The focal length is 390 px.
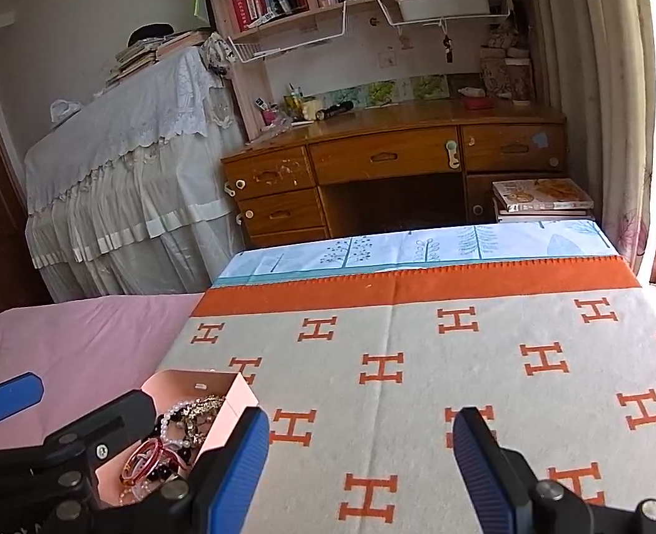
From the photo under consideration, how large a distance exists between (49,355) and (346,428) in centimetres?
100.9

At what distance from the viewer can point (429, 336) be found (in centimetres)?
41.4

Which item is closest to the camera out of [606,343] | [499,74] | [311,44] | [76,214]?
[606,343]

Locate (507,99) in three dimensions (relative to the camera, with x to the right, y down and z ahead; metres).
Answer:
(0.650, -0.649, 1.231)

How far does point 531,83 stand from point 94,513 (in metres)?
1.458

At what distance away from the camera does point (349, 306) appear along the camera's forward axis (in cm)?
49.9

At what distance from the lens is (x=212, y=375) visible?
38.8 cm

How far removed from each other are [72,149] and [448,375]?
6.710ft

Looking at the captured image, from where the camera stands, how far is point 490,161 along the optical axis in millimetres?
1084

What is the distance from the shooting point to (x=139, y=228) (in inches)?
58.26

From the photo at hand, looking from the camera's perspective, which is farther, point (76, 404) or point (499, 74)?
point (499, 74)

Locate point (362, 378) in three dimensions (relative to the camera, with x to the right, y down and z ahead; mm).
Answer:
(35, 116, 388)

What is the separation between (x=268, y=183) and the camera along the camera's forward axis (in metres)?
1.345

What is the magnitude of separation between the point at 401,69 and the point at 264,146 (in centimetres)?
70.3

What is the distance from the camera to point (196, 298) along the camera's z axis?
0.892 meters

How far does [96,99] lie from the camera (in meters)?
1.523

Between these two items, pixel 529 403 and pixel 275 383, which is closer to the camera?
pixel 529 403

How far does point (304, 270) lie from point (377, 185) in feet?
3.059

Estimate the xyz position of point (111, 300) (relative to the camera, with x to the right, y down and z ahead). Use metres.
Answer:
(-0.666, 0.083, 1.040)

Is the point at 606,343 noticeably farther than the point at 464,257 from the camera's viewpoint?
No

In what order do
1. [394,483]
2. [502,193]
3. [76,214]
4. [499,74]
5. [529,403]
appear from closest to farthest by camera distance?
[394,483], [529,403], [502,193], [499,74], [76,214]

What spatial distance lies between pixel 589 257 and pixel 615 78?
1.461 ft

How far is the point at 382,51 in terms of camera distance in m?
1.459
